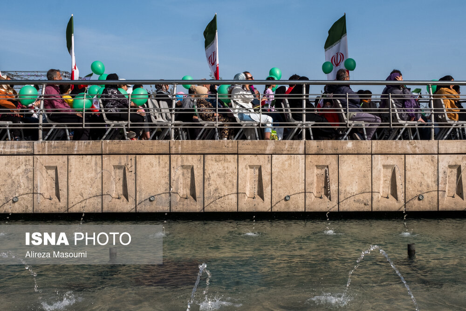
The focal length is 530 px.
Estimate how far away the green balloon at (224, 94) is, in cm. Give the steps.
Edges: (226, 84), (226, 103)
Real span: about 36.9 cm
Span in the image = 103 - 84 = 19 px
Depth = focal length * real span / span in the image = 530 * 36.9 / 19 = 1029.3 cm
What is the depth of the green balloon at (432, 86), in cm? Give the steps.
Edges: (435, 79), (432, 93)
Real span: about 30.7 cm
Span in the image = sqrt((435 - 432)^2 + (93 - 79)^2) = 14 px
Depth = focal length * real span / span in the image = 530 * 30.7 / 14 = 1162.2 cm
